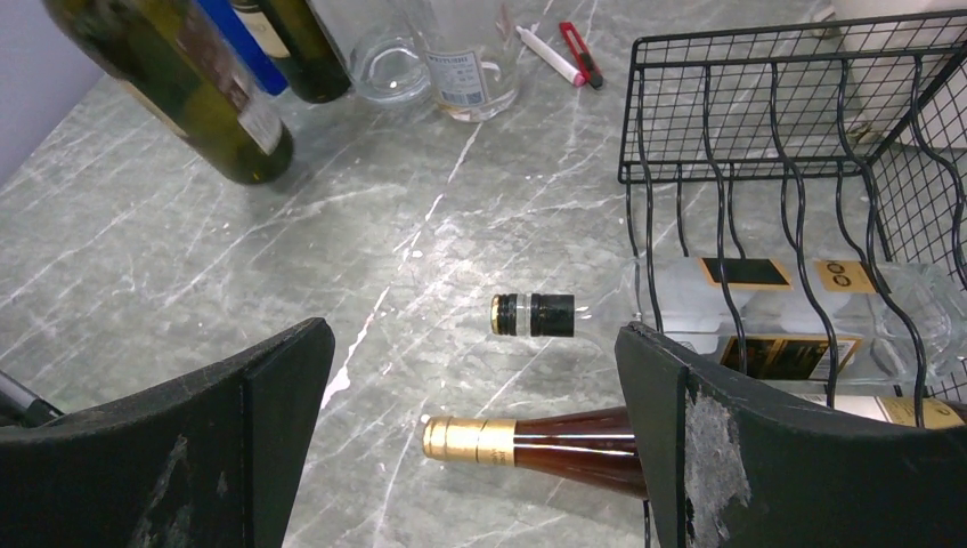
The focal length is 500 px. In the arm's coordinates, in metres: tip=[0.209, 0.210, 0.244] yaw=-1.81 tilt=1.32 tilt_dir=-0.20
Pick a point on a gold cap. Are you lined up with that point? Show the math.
Gold cap: at (468, 440)
Going straight down, the gripper lands at: (533, 426)
Offset right in the image ≈ -0.042 m
Offset up in the image ≈ -0.007 m
Image right, in the arm's axes = (cos(yaw), sin(yaw)) = (cos(-1.81), sin(-1.81)) = (-0.237, -0.972)
Image up, in the arm's axes = (-sin(yaw), cos(yaw)) = (0.972, -0.237)
Move = offset right · image right + offset up · image up = -0.042 · (-0.237, -0.972) + (-0.007) · (0.972, -0.237) = (0.003, 0.042) m
Target = tip + move = (0.209, 0.210) + (0.003, 0.042) = (0.212, 0.252) m
Distance to move = √(0.003² + 0.042²) = 0.042 m
Lined up (within 0.02 m)? 0.042 ≥ 0.02, so no
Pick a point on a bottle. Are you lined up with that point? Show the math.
Bottle: at (152, 42)
Going straight down, the gripper lands at: (533, 426)
Offset right in the image ≈ -0.246 m
Offset up in the image ≈ 0.247 m
Image right, in the arm's axes = (cos(yaw), sin(yaw)) = (cos(-1.81), sin(-1.81)) = (-0.237, -0.972)
Image up, in the arm's axes = (-sin(yaw), cos(yaw)) = (0.972, -0.237)
Move = offset right · image right + offset up · image up = -0.246 · (-0.237, -0.972) + 0.247 · (0.972, -0.237) = (0.298, 0.181) m
Target = tip + move = (0.209, 0.210) + (0.298, 0.181) = (0.507, 0.391) m
Distance to move = √(0.298² + 0.181²) = 0.349 m
Lined up (within 0.02 m)? 0.349 ≥ 0.02, so no
